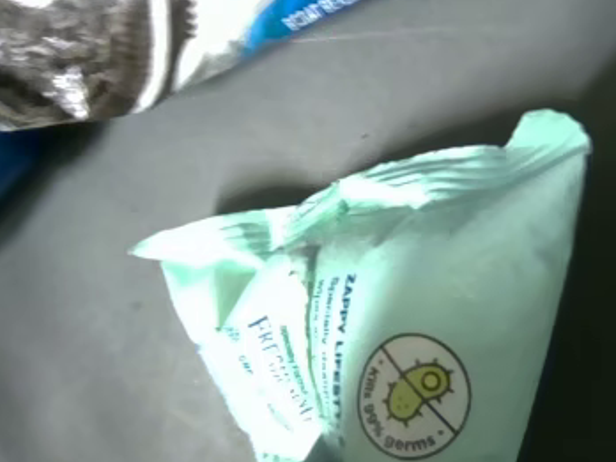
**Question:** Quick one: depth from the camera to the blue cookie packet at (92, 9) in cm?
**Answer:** Approximately 9.0 centimeters.

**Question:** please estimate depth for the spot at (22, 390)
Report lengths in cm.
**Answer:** 14.6 centimeters, roughly.

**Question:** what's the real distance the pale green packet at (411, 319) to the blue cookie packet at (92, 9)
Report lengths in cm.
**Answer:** ~6.5 centimeters

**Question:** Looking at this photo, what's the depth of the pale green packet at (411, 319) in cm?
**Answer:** Close to 6.5 centimeters.

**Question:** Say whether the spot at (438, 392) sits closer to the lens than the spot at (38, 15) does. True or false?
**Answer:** True.

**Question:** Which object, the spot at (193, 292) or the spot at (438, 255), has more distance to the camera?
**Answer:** That's the spot at (193, 292).

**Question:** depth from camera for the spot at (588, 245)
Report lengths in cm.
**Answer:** Its depth is about 9.1 centimeters.

